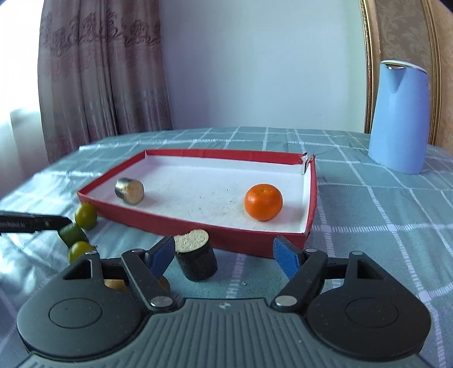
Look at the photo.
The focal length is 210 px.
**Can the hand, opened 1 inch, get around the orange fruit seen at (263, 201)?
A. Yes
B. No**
B

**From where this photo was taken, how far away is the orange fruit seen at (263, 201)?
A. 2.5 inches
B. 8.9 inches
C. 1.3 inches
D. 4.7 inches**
B

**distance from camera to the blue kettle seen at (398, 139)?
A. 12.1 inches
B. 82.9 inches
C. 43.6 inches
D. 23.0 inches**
A

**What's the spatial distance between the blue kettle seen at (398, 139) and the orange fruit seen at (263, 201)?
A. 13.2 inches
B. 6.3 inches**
A

